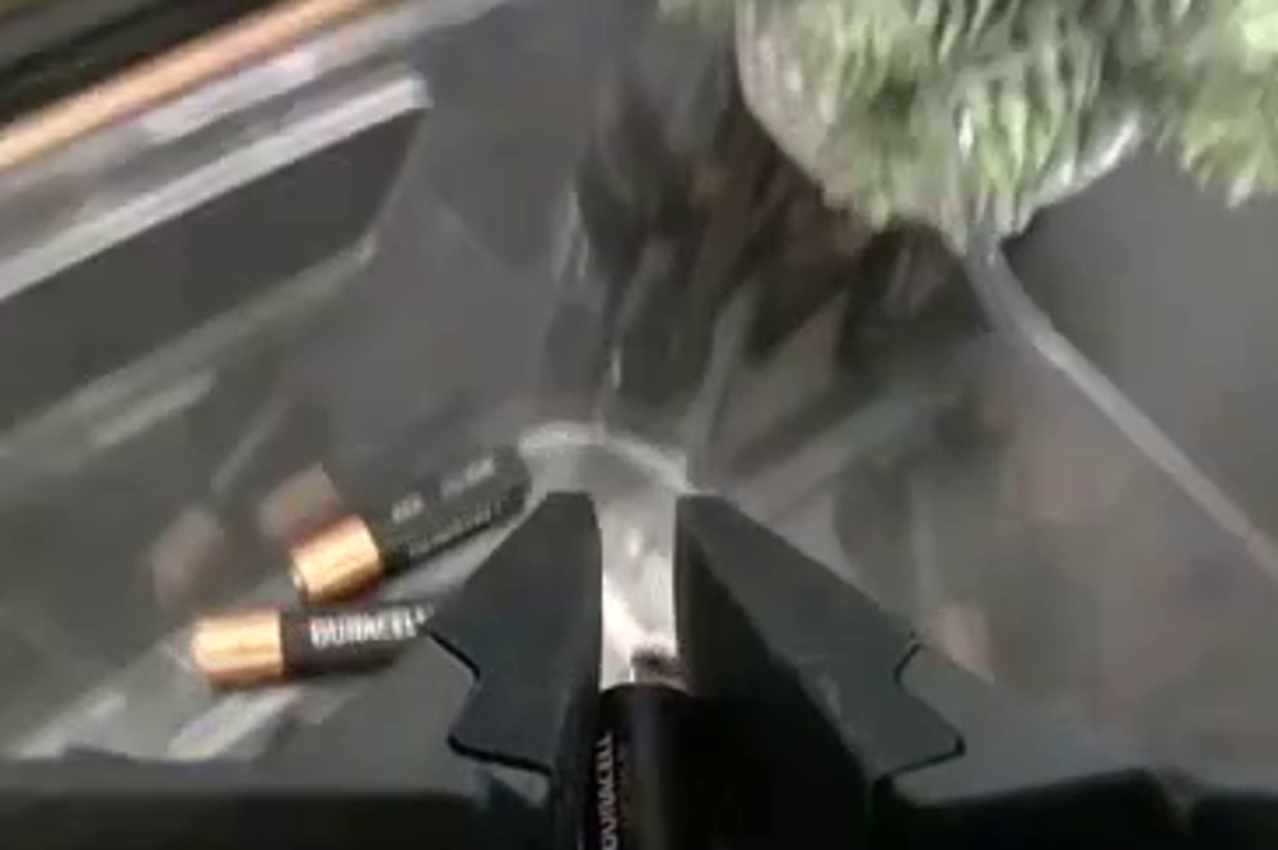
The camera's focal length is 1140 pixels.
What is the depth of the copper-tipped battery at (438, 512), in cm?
20.8
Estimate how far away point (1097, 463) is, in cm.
22.7
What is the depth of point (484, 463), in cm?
21.4
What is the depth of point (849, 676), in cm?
6.9
